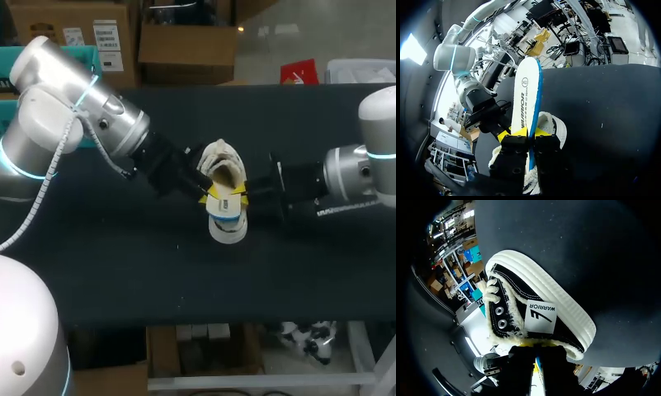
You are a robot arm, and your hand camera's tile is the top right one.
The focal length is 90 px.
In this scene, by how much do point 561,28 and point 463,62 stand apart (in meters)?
2.264

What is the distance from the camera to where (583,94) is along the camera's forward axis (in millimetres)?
165

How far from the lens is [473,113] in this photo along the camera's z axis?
0.160 meters

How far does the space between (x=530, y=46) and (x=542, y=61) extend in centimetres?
66.8

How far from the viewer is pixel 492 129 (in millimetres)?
149

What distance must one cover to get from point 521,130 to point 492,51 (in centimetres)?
143.1

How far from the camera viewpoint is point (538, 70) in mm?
88

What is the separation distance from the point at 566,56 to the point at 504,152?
3.386 feet

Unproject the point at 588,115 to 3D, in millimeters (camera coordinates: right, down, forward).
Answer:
(112, 39, 140)

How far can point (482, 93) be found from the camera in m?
0.207

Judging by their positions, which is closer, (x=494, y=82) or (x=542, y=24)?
(x=494, y=82)

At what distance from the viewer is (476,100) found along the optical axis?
0.181 meters

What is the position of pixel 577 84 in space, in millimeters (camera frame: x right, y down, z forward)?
(111, -28, 187)

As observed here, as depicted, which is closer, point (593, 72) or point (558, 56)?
point (593, 72)

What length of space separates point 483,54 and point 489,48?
0.157 meters

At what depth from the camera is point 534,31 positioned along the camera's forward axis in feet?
11.150

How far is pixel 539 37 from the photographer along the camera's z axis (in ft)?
7.149

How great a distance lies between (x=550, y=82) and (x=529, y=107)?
0.178 meters

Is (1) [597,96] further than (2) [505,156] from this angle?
Yes

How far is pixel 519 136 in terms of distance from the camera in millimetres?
83

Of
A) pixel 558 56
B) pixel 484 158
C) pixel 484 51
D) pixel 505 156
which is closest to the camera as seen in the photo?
pixel 505 156

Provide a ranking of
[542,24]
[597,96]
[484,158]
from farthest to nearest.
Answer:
[542,24] > [484,158] > [597,96]

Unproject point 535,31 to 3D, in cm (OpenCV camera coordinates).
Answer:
(18.7, -311.7, 333.0)
